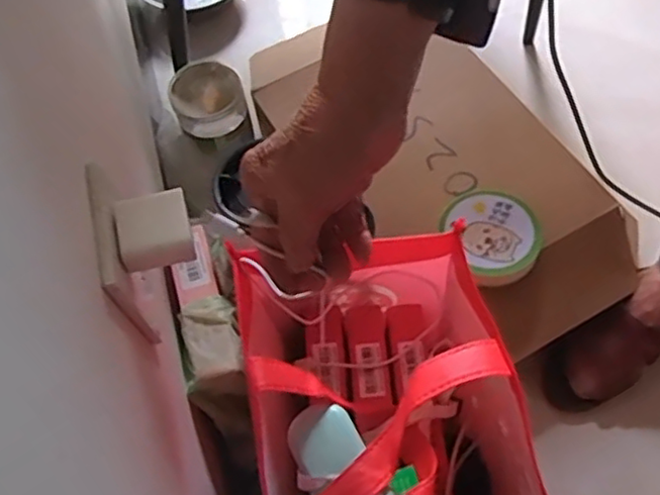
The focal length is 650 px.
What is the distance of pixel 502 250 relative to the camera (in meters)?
0.618

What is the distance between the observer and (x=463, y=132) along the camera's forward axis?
710 millimetres

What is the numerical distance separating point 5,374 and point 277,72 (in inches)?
23.95

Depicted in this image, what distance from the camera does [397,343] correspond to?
537mm

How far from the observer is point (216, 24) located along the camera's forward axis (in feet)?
3.036

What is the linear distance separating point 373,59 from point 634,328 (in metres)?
0.483

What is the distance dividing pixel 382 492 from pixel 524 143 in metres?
0.439

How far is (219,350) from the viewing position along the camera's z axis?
1.625 ft

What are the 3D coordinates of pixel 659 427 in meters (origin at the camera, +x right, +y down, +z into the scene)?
(0.326, 0.179, 0.644)

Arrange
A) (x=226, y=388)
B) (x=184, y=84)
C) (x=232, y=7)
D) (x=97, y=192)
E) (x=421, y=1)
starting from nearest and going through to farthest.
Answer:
(x=421, y=1), (x=97, y=192), (x=226, y=388), (x=184, y=84), (x=232, y=7)

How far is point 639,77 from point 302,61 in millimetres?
467

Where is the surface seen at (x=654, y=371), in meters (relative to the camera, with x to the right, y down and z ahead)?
(0.327, 0.125, 0.656)

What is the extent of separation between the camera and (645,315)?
2.064 feet

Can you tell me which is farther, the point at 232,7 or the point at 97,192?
the point at 232,7

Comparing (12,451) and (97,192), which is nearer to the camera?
(97,192)

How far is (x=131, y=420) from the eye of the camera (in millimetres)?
1019

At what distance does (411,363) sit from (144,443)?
25.44 inches

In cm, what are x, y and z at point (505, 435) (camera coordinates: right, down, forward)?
(13.4, 14.4, 49.6)

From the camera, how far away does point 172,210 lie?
0.380 meters

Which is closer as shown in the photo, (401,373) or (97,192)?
(97,192)

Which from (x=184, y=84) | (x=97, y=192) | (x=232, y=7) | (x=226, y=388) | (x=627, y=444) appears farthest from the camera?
(x=232, y=7)

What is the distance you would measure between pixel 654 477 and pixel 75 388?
79.8 cm

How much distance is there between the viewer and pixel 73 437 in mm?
1001
